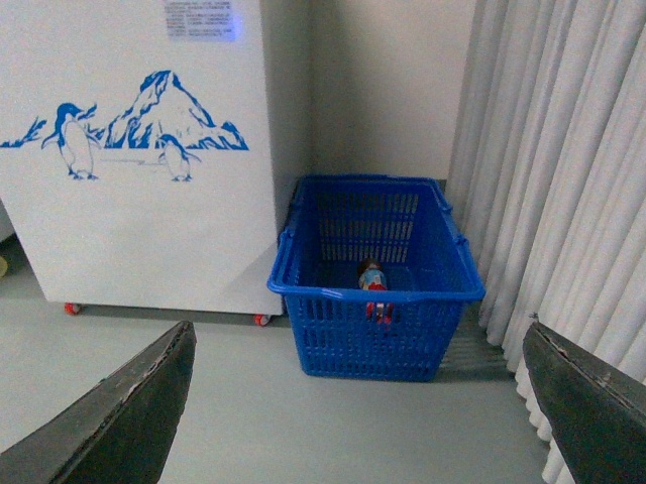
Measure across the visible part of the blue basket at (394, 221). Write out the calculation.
True size ≈ 33.3 cm
Edge pixels: (272, 271), (482, 283)
Size in the image = √((482 - 272)² + (283 - 271)²) = 210 px
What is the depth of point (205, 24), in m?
0.587
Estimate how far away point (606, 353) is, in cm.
50.1
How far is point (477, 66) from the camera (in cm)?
84.8
